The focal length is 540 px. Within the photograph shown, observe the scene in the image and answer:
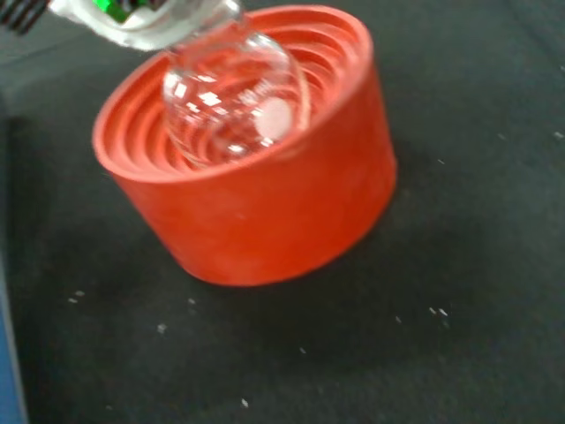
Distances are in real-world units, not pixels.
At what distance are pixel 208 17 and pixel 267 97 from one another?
28mm

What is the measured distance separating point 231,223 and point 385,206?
0.187ft

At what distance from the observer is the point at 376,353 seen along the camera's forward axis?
14.7cm

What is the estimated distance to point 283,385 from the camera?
0.15 meters

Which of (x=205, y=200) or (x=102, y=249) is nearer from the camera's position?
(x=205, y=200)

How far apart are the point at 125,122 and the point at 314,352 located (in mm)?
102

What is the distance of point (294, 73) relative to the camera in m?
0.17

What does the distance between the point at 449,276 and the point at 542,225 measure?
32mm

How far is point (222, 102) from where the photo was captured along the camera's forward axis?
166 mm

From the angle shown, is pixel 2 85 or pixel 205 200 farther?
pixel 2 85

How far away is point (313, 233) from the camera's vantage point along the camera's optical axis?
16.5cm

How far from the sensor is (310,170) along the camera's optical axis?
151mm

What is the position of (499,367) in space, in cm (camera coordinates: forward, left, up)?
(13.5, -5.3, -3.9)

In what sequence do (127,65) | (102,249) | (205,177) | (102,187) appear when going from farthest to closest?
(127,65) → (102,187) → (102,249) → (205,177)

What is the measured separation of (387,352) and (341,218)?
1.70 inches

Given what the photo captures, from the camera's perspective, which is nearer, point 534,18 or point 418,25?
point 534,18

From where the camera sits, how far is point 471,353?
0.14 meters

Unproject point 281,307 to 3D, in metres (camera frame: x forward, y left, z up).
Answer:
(0.168, 0.001, -0.030)

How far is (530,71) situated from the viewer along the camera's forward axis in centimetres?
21.0

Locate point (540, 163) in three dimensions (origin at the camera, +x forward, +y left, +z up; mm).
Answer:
(177, -83, 16)

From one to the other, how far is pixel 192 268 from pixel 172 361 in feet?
0.10

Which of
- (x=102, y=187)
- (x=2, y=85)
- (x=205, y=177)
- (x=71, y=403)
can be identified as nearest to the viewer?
(x=205, y=177)

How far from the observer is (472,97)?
0.688 feet
